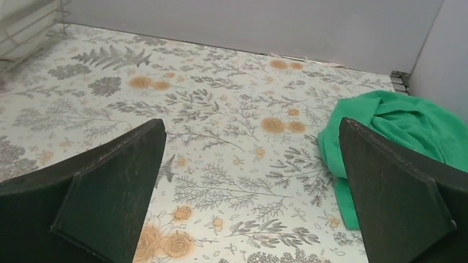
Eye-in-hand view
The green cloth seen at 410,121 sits 43.9 centimetres from the camera.
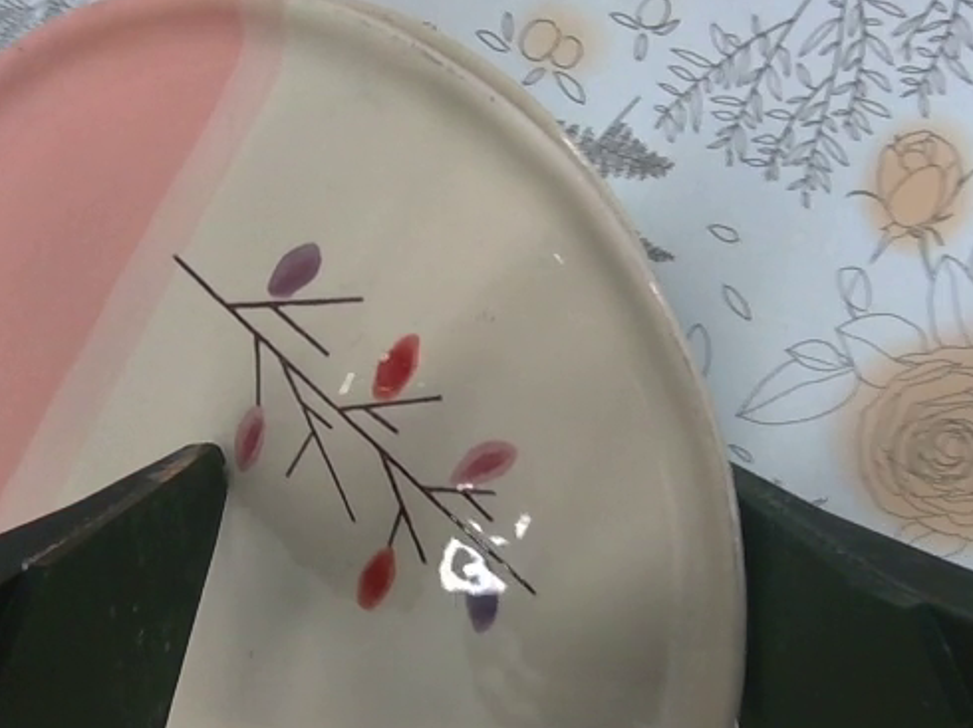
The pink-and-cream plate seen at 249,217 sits 14.1 centimetres from the camera.
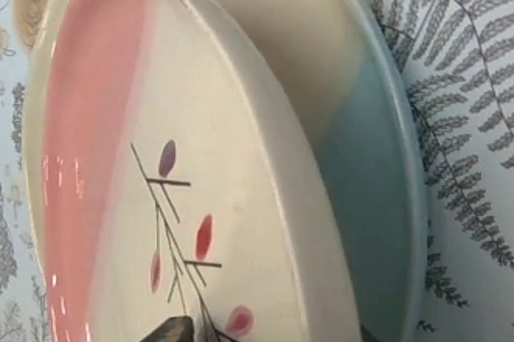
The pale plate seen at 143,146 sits 18.5 centimetres from the camera.
